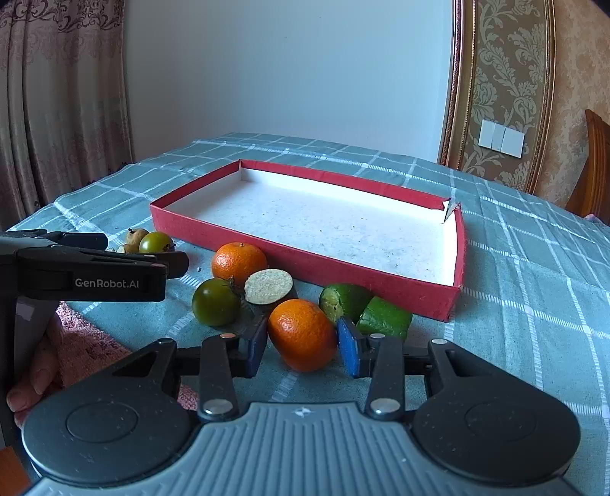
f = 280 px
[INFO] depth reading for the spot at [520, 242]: 12.6in
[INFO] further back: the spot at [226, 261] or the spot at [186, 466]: the spot at [226, 261]
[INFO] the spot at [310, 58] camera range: 29.9in
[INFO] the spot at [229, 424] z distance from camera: 2.0in
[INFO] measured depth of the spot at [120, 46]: 29.1in
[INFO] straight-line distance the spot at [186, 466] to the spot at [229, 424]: 0.6in
